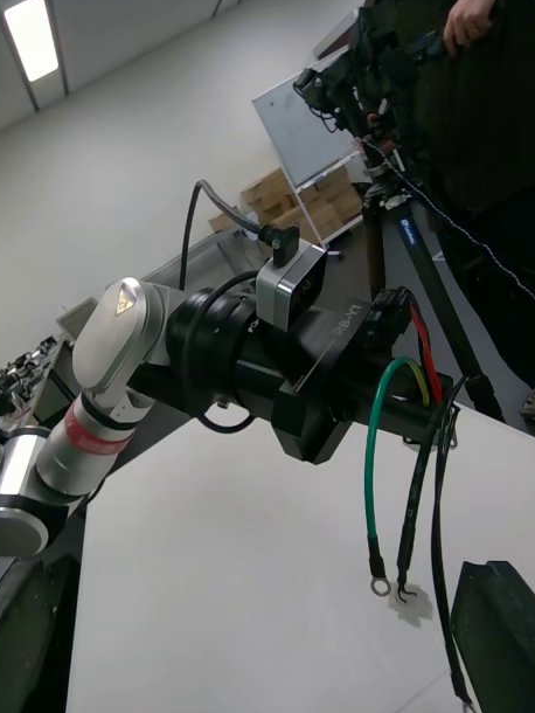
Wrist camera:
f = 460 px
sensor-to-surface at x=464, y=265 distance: 0.986 m
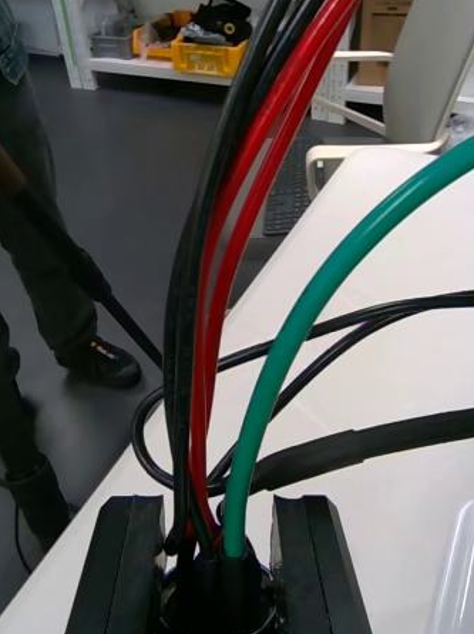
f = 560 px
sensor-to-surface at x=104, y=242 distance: 1.898 m
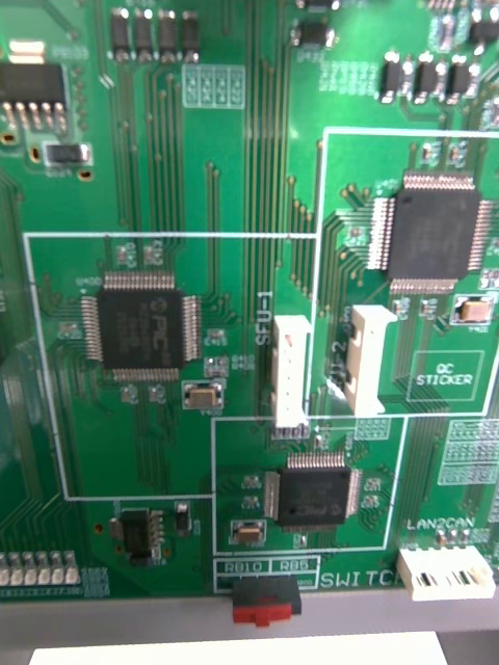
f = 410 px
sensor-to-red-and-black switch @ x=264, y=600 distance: 0.060 m
